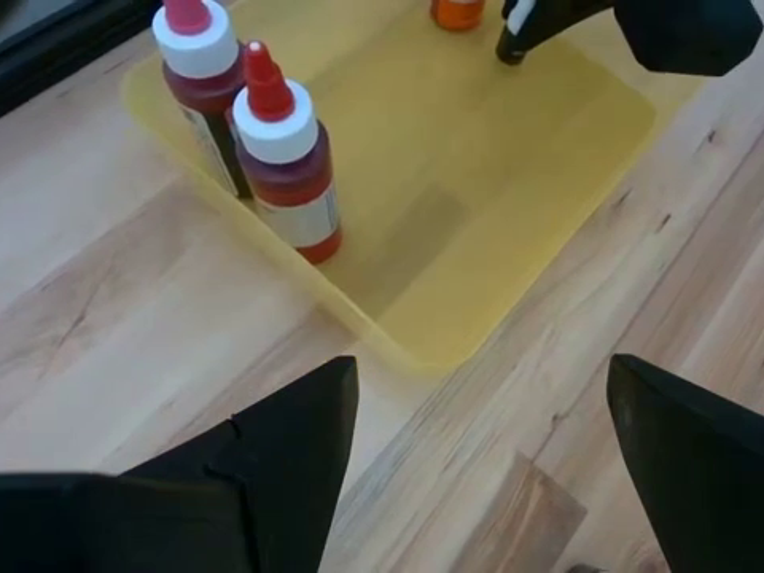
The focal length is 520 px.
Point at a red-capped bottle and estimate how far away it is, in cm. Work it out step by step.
Position in the image: (282, 132)
Edges: (238, 158), (328, 147)
Apparent size = √((328 - 238)² + (158 - 147)²) = 91 px
True size ≈ 3.2 cm
Depth = focal length · true size / apparent size = 520 · 3.2 / 91 = 18.3 cm
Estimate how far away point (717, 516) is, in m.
0.07
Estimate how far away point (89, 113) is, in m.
0.28
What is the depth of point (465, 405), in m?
0.24
